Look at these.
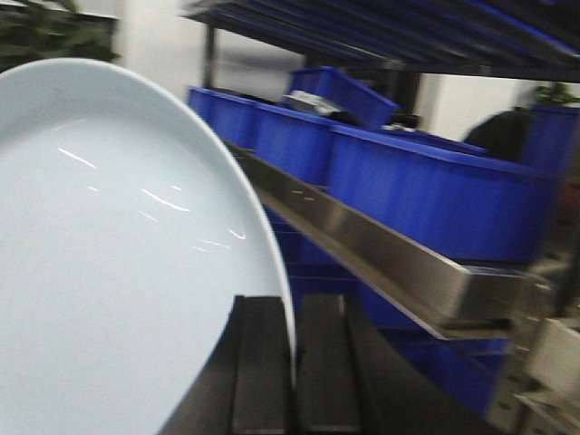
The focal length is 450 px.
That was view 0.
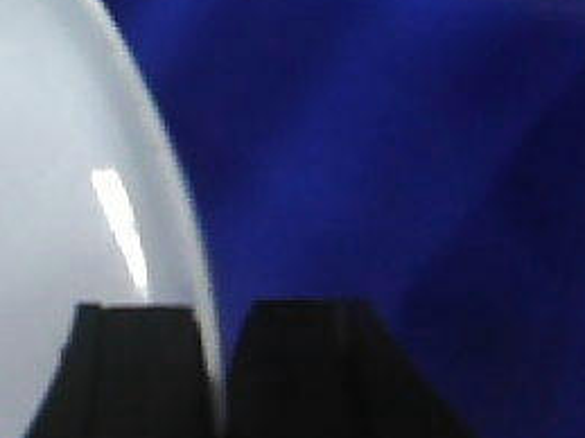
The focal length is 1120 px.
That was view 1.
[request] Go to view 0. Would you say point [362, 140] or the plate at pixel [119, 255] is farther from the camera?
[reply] Point [362, 140]
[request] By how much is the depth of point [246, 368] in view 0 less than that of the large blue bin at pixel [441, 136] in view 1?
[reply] 42.4 cm
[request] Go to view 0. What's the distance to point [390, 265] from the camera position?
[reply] 74.7 cm
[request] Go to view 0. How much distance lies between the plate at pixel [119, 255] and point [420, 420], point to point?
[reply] 13.2 cm
